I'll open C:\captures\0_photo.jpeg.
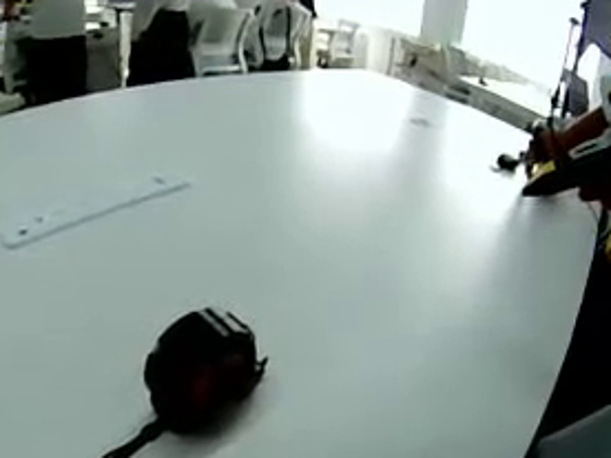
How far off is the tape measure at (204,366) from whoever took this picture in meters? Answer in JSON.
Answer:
{"value_m": 0.307}
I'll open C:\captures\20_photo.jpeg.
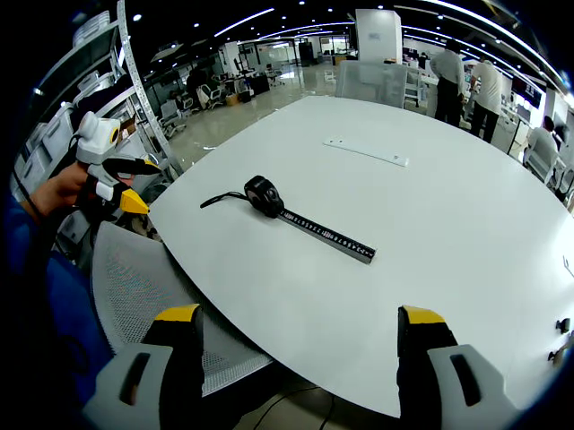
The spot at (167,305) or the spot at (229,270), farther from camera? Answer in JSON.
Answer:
{"value": "spot at (229,270)"}
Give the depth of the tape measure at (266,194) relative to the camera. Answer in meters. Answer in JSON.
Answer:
{"value_m": 0.398}
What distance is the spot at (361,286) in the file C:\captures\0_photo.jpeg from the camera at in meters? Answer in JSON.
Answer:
{"value_m": 0.528}
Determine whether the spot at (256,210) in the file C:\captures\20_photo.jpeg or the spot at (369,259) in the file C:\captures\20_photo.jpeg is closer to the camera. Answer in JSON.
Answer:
{"value": "spot at (369,259) in the file C:\\captures\\20_photo.jpeg"}
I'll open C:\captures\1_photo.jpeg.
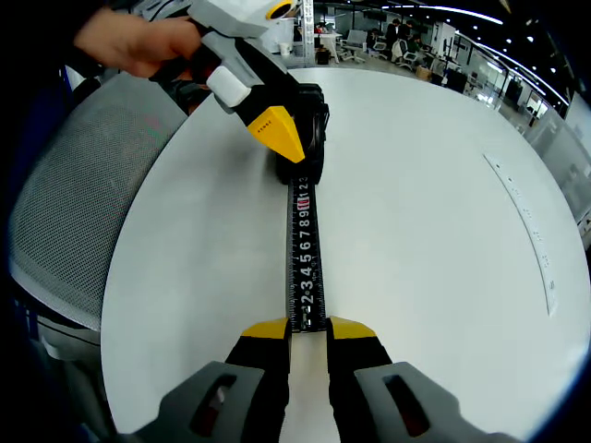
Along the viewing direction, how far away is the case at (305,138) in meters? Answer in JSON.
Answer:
{"value_m": 0.152}
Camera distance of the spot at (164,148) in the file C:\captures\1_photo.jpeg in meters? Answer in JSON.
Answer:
{"value_m": 0.268}
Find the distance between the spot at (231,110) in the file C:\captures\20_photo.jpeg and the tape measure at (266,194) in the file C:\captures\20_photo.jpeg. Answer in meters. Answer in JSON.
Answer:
{"value_m": 4.606}
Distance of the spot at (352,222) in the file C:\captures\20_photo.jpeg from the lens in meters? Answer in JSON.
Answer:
{"value_m": 0.393}
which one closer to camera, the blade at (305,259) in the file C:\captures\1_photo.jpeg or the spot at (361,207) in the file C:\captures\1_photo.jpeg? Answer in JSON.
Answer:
{"value": "blade at (305,259) in the file C:\\captures\\1_photo.jpeg"}
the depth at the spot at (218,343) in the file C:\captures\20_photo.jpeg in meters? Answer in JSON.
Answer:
{"value_m": 0.258}
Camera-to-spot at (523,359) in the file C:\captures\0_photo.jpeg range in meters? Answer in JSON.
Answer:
{"value_m": 0.477}
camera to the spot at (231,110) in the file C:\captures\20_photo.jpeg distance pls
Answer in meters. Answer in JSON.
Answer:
{"value_m": 3.906}
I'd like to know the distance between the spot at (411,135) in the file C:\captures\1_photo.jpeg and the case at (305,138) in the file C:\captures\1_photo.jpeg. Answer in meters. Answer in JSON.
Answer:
{"value_m": 0.192}
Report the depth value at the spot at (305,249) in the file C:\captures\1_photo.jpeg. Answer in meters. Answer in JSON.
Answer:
{"value_m": 0.141}
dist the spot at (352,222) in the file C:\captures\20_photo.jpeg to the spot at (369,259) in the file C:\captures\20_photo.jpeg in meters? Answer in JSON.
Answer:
{"value_m": 0.099}
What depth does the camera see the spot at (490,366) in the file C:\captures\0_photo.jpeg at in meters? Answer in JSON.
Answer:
{"value_m": 0.455}
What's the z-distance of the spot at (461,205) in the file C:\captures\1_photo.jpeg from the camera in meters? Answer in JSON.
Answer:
{"value_m": 0.170}
